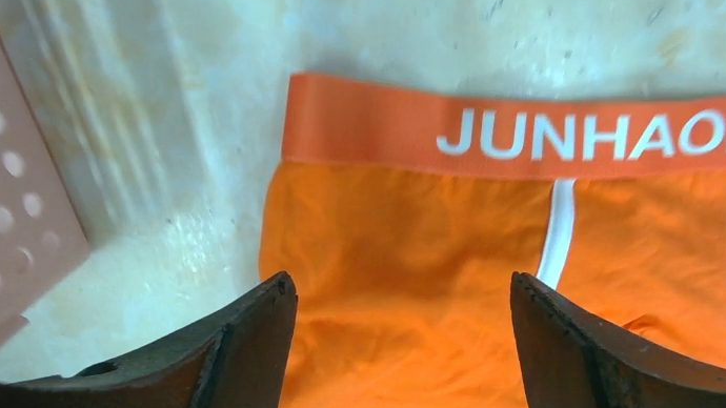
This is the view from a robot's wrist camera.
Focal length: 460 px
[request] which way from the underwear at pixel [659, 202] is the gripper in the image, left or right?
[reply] Left.
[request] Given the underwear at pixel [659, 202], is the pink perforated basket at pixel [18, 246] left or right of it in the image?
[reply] Left.
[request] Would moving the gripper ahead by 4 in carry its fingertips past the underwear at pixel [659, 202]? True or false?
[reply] True.
